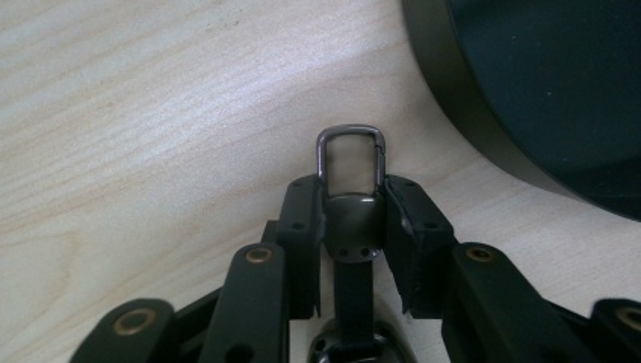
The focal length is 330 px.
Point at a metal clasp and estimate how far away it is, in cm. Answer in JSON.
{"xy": [351, 155], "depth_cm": 10.2}
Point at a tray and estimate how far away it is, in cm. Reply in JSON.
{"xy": [545, 91], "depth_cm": 10.2}
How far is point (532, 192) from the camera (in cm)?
10.9
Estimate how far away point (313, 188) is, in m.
0.09
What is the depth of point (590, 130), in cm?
10.4
